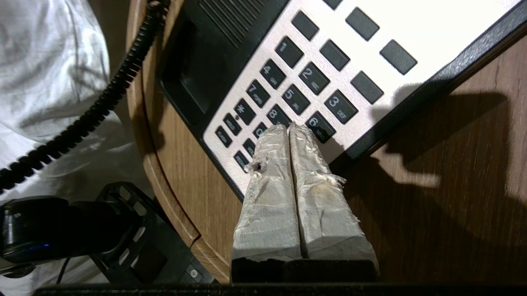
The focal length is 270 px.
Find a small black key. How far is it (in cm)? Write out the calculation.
Pixel: (322, 130)
Opposite edges: (311, 117), (329, 138)
Span in the image = sqrt((329 - 311)^2 + (138 - 117)^2) = 28 px
Physical span ≈ 1.6 cm
Distance from the camera = focal length * physical span / span in the image = 270 * 1.6 / 28 = 15.4 cm
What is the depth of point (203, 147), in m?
0.207
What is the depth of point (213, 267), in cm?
23.6
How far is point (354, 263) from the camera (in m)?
0.064
